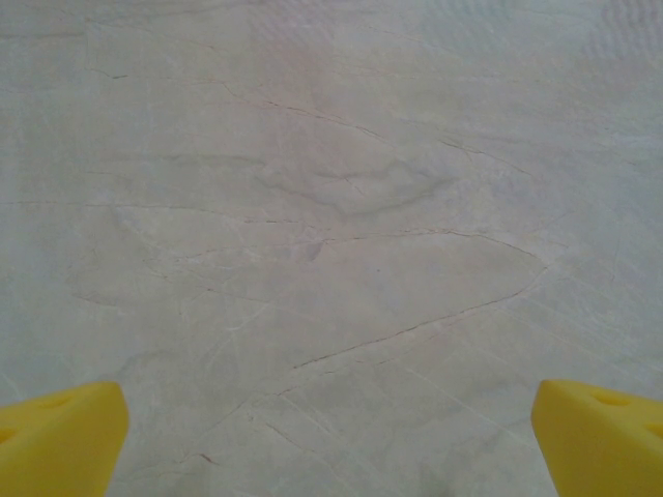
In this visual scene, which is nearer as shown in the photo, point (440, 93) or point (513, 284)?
point (513, 284)

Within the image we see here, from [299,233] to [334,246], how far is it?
0.017 metres

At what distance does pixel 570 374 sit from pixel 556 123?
0.158m

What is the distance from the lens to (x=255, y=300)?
0.163 m

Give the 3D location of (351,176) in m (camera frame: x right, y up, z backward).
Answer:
(0.013, 0.037, -0.206)

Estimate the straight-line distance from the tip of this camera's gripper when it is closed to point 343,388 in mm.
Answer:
53

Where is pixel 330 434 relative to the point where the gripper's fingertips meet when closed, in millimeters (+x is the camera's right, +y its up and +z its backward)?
(1, -26, -42)

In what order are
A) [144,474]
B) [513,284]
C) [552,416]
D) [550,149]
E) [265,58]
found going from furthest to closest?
1. [265,58]
2. [550,149]
3. [513,284]
4. [144,474]
5. [552,416]

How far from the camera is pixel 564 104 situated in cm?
25.2

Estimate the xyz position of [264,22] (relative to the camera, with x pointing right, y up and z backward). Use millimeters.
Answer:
(-45, 168, -298)

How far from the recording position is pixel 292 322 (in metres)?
0.158

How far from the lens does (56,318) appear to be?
0.507 feet

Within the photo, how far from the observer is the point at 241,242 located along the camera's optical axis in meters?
0.179

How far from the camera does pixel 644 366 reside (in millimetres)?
153

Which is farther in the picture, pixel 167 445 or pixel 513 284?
pixel 513 284

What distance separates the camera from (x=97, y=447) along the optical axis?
0.272ft

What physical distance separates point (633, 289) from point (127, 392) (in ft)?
0.677

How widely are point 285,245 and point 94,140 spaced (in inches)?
4.91

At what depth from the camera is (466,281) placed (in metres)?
0.172

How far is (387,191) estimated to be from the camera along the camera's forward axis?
0.201m

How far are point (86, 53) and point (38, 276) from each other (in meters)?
0.177

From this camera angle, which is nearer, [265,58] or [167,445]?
[167,445]

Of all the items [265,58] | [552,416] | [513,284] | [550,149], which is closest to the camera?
[552,416]

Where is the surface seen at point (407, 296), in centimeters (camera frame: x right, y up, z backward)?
(3.4, -1.9, -16.6)

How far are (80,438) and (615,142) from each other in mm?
282

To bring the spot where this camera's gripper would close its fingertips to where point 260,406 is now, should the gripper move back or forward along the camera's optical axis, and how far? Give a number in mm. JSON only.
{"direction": "forward", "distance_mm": 46}

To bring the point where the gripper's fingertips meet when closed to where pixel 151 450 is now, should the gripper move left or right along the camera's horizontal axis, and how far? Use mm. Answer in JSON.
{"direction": "left", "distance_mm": 57}
